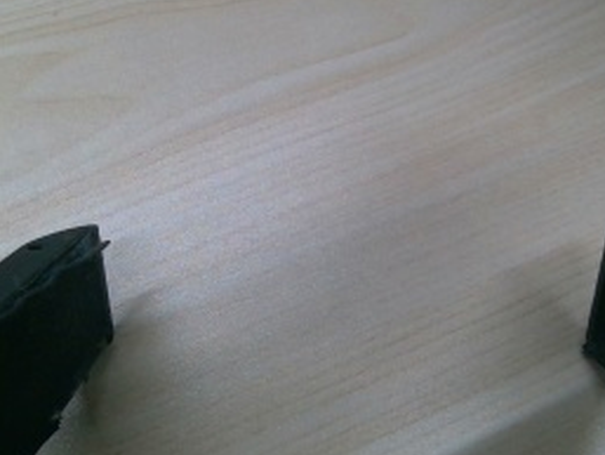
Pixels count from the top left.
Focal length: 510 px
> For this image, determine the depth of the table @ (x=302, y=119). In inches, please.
About 4.7 in from the camera.
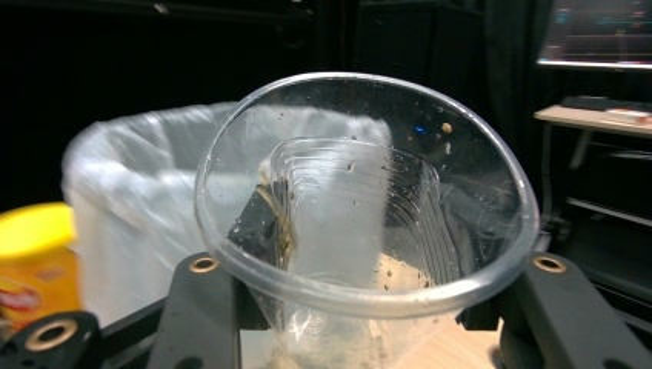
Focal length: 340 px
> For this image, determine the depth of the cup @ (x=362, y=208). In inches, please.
About 5.8 in from the camera.
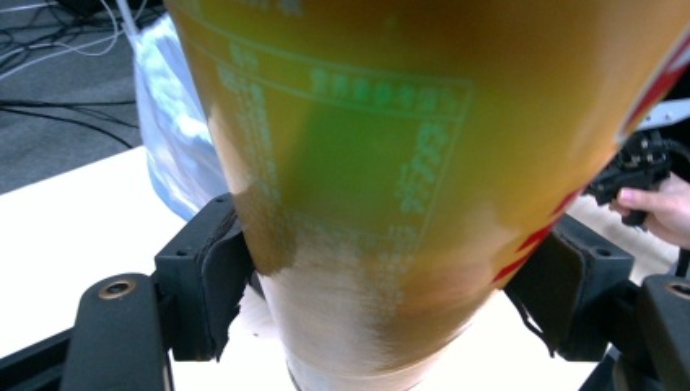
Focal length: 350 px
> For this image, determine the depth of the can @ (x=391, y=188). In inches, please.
About 1.7 in from the camera.
